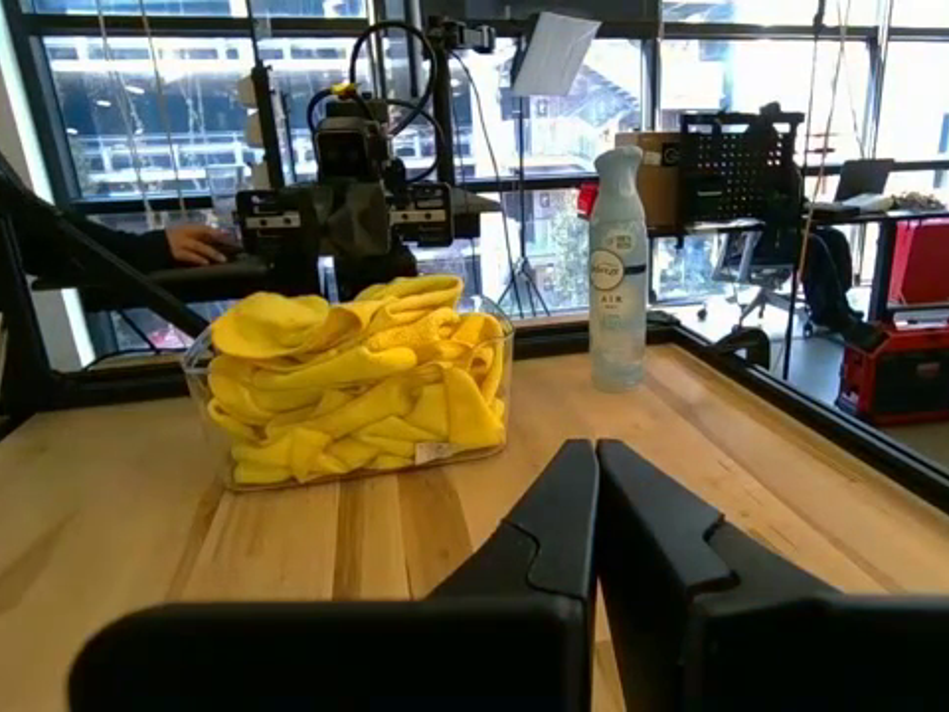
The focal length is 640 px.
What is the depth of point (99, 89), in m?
3.322
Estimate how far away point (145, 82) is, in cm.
336.5
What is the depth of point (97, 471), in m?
0.539
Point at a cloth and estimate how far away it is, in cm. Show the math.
Position in the image: (354, 384)
Edge pixels: (212, 395), (503, 364)
Size in the image = √((503 - 212)² + (395 - 364)²) = 293 px
Physical size ≈ 22.7 cm
Distance = focal length · physical size / size in the image = 640 · 22.7 / 293 = 49.6 cm
